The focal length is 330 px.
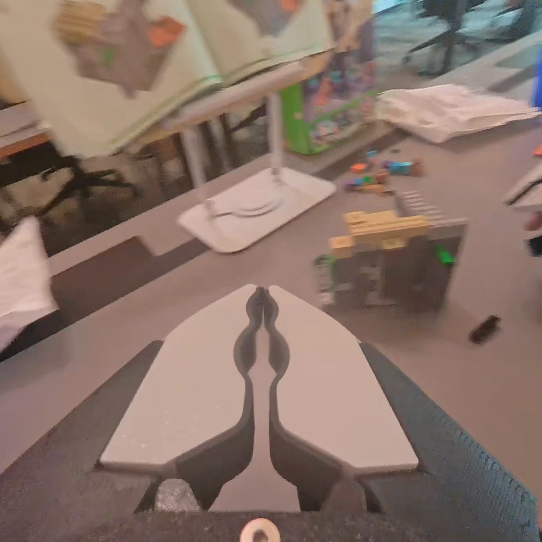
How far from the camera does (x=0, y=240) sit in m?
2.210

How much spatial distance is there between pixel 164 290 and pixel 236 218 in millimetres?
170

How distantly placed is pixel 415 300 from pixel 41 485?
1.135 feet

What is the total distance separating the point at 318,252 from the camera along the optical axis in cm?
44.4

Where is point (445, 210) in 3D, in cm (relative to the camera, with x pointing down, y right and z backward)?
(-7.8, 23.7, -46.6)

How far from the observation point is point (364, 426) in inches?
2.67

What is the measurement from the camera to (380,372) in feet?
0.273

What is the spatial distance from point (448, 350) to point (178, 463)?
12.00 inches

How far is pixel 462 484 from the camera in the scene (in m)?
0.057

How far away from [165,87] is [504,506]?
0.424m

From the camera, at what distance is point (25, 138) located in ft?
4.397

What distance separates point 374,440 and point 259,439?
22.9cm

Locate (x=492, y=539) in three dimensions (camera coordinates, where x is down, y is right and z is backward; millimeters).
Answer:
(44, 36, -49)

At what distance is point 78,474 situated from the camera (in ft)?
0.183

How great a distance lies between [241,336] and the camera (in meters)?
0.096

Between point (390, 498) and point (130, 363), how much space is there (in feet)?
0.221

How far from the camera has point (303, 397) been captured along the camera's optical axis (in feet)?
0.246

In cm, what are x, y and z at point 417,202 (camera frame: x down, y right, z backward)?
(-6.4, 14.5, -34.0)
